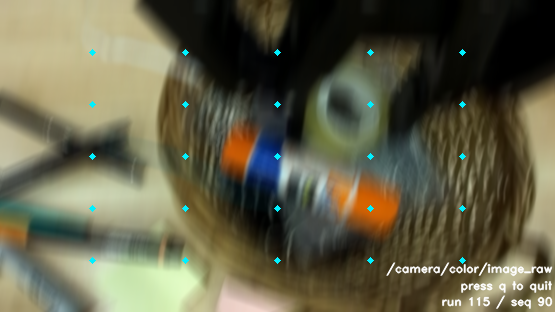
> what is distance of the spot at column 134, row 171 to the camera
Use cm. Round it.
24 cm.
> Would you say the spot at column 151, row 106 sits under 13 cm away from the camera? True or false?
False
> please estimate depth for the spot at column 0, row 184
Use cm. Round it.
Depth: 21 cm.
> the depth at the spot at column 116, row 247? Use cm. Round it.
23 cm from the camera.
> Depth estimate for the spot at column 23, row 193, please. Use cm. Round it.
I'd estimate 24 cm.
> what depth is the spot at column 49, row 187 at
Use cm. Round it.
It's about 24 cm away.
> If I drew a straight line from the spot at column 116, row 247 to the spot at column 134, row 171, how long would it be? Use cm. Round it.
Estimated: 6 cm.
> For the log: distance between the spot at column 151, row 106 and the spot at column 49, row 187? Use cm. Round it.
Somewhere around 10 cm.
